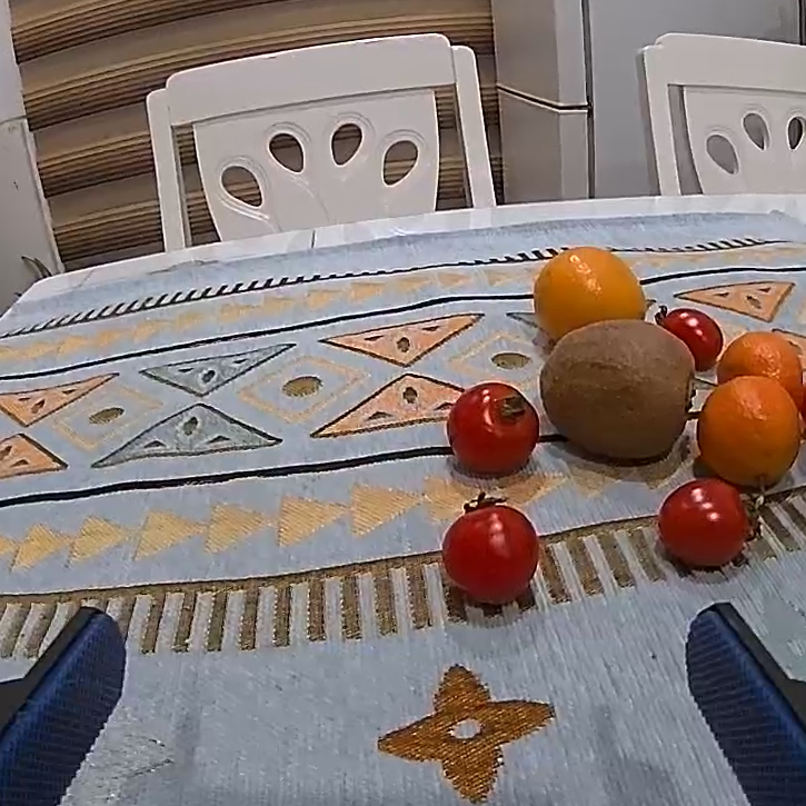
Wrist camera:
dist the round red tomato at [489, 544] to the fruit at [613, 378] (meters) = 0.087
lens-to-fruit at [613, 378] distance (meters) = 0.240
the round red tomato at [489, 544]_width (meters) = 0.028
